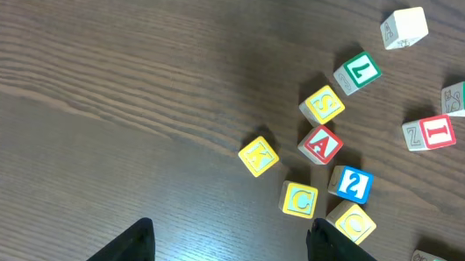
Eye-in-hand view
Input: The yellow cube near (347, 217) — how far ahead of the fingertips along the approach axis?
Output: About 5in
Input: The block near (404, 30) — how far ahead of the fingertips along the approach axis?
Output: About 9in
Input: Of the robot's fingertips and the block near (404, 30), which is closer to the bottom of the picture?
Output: The robot's fingertips
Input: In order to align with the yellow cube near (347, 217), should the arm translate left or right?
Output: Right
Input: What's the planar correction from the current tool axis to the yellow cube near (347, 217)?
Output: Right 5in, then down 5in
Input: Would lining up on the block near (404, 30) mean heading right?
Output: Yes
